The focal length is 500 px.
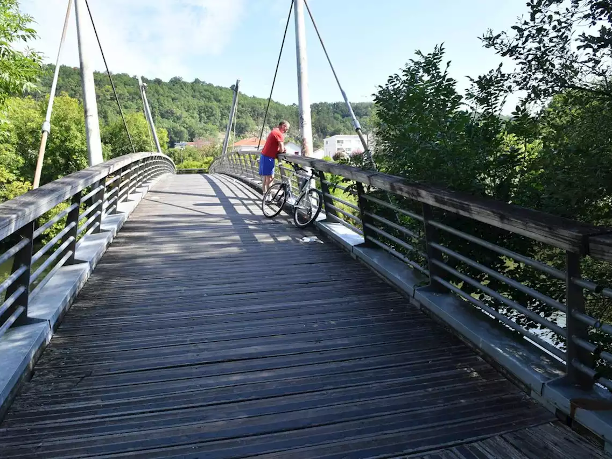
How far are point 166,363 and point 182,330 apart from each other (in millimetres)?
502

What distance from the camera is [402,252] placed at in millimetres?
4654

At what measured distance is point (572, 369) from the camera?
7.66ft

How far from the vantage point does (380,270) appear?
4.49m

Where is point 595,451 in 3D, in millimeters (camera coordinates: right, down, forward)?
(1174, 901, 2029)

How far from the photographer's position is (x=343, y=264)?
5016 millimetres

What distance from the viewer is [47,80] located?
61637 millimetres

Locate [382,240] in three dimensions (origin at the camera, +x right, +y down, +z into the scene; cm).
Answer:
(82, 11, 533)

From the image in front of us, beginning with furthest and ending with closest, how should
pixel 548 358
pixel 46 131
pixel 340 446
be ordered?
pixel 46 131, pixel 548 358, pixel 340 446

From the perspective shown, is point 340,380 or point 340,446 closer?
point 340,446

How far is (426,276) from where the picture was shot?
4.01 meters

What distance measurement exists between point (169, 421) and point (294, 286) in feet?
7.08

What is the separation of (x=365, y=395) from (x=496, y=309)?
1.49 m

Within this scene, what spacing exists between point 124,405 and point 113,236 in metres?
4.13

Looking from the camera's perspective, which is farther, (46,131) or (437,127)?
(46,131)

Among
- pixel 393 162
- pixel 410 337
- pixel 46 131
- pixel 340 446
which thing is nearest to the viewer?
pixel 340 446

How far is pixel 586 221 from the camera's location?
2.88 m

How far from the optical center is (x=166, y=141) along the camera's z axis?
5913cm

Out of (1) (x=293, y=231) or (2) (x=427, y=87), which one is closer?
(2) (x=427, y=87)

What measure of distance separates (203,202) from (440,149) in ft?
24.5

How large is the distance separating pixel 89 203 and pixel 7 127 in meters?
7.76

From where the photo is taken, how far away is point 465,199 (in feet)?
9.62

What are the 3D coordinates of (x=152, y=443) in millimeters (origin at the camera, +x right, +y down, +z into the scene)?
(-662, 921, 2151)
